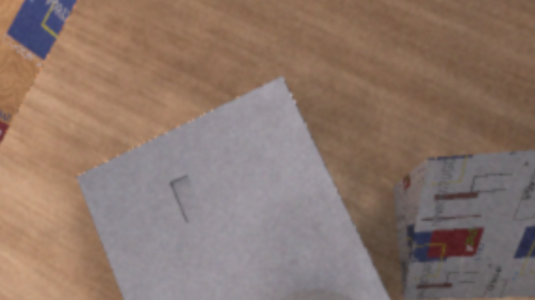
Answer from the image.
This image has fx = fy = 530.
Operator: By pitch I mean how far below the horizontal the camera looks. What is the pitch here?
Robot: Approx. 78 deg.
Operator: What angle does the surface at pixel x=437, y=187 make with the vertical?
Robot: Approx. 35 deg.
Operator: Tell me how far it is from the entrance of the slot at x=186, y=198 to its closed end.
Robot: Approx. 4 mm.
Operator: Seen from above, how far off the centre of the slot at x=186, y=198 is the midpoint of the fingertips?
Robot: Approx. 76 mm.
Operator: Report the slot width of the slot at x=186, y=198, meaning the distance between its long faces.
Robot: Approx. 9 mm.
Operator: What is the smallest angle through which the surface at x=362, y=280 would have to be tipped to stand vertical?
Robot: Approx. 90 deg.
